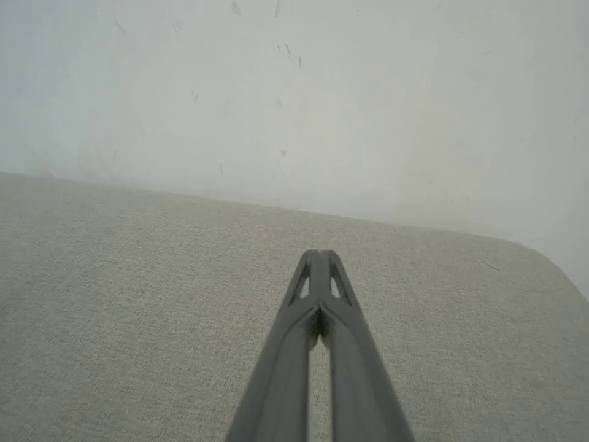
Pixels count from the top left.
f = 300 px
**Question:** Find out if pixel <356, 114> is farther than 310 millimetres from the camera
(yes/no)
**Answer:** Yes

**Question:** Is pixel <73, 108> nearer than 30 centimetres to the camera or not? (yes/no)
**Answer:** No

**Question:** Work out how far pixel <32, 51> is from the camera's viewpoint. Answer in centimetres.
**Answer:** It's 57.7 centimetres away.

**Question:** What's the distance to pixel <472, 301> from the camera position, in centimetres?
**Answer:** Approximately 29.5 centimetres.

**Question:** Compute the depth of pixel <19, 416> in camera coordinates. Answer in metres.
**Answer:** Approximately 0.197 metres.

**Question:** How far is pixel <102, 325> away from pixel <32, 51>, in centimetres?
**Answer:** My estimate is 59.0 centimetres.

